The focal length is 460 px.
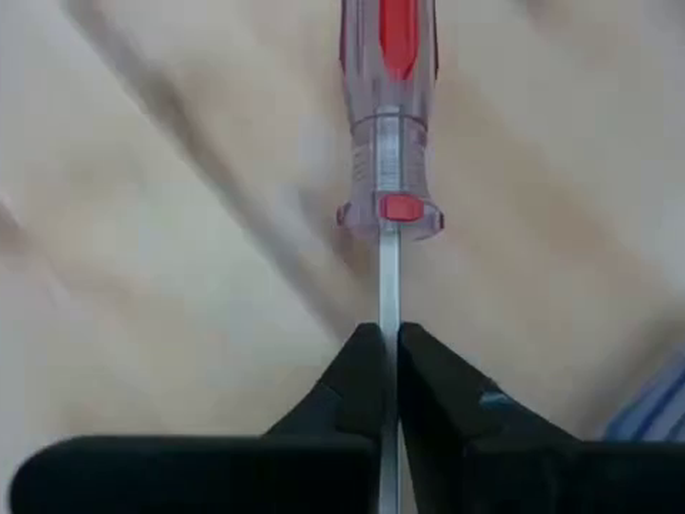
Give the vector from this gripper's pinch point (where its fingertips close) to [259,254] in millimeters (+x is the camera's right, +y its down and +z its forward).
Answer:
(-34, -19, 19)

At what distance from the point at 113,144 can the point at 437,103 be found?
100 millimetres

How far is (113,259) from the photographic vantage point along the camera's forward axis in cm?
12.3

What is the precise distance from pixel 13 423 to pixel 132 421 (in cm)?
2.7

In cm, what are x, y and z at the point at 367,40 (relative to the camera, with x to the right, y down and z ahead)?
(0.6, -5.1, 10.9)

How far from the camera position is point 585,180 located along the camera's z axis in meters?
0.15

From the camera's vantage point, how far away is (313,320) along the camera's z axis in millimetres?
124

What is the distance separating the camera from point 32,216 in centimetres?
12.4

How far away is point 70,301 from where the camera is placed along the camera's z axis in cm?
11.9

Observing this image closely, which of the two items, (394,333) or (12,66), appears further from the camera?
(12,66)

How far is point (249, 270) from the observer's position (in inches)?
4.97

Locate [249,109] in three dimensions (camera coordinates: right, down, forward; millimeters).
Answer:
(-29, -45, 142)

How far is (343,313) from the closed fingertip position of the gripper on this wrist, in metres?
0.02

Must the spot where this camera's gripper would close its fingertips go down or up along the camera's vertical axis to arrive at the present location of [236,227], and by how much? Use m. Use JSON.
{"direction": "up", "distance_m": 0.027}

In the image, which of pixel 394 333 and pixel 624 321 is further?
pixel 624 321

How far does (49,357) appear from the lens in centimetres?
11.4

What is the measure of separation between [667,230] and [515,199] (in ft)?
0.17

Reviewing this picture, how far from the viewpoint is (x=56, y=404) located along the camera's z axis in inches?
4.36

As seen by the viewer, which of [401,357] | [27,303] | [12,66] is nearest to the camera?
[401,357]

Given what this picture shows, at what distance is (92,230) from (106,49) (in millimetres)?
60

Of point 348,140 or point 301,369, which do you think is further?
point 348,140

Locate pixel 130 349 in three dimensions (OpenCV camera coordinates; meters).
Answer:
(-0.054, 0.023, 0.117)

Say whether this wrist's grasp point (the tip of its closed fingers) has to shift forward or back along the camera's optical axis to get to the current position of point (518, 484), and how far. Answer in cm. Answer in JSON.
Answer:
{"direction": "back", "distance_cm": 6.2}

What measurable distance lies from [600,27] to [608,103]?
3.4 centimetres

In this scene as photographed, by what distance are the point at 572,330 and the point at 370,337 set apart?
2.80 inches

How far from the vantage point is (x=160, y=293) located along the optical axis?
0.12m

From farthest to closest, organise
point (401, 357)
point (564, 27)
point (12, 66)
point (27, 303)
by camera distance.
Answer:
point (564, 27) → point (12, 66) → point (27, 303) → point (401, 357)
